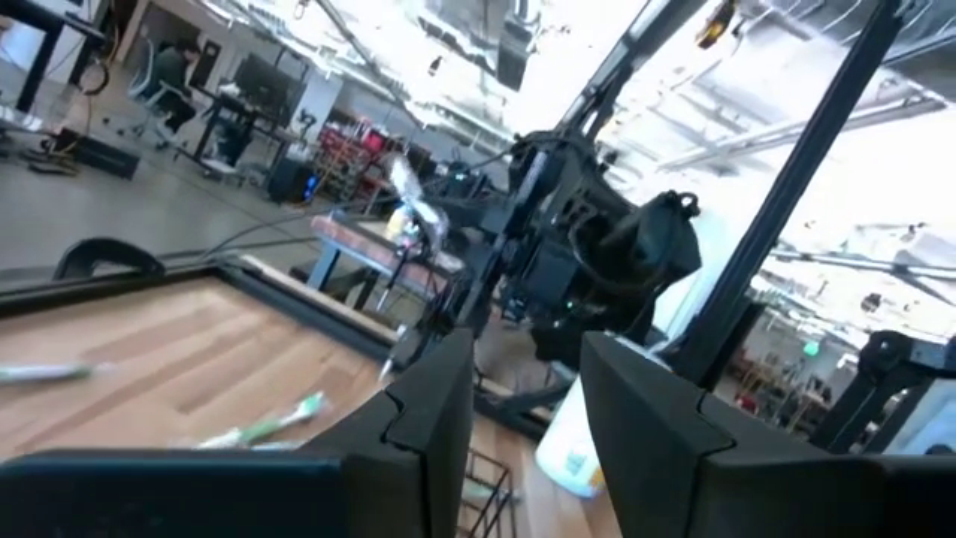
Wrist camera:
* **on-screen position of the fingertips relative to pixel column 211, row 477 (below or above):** above
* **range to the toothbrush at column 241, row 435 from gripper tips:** 421 mm
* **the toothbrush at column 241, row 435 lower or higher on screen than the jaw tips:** lower
